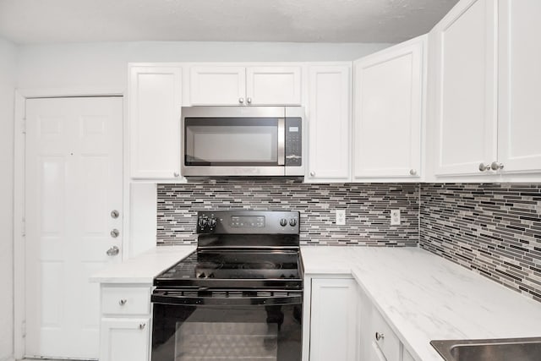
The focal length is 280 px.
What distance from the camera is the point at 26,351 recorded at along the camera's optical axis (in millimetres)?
2225

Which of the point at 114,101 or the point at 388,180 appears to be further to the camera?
the point at 114,101

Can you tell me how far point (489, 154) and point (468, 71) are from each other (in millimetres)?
374

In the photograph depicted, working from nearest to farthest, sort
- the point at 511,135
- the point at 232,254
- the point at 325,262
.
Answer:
the point at 511,135, the point at 325,262, the point at 232,254

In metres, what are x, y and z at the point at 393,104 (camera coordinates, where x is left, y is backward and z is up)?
(-0.70, -1.61, 0.44)

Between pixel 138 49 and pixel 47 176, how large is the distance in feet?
4.05

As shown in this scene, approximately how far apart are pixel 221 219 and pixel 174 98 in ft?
2.89

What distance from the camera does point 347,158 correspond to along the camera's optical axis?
179 cm

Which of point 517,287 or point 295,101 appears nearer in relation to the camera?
point 517,287

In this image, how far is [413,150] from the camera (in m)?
1.56

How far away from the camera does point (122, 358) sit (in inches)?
56.6

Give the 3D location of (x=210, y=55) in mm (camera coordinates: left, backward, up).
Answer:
(460, -2146, 951)

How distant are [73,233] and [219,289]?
1.54 m

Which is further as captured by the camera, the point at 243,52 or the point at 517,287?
the point at 243,52

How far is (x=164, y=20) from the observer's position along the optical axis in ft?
6.07

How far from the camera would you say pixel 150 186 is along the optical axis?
2.15 metres

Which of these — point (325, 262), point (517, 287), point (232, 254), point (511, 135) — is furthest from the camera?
point (232, 254)

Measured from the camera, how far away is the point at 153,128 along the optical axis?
1816mm

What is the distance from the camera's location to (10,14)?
180 cm

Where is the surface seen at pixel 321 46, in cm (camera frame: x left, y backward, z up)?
(-39, -213, 101)

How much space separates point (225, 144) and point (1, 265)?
2.00m

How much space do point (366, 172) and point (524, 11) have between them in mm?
998

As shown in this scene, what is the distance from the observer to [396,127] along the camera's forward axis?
5.28 ft
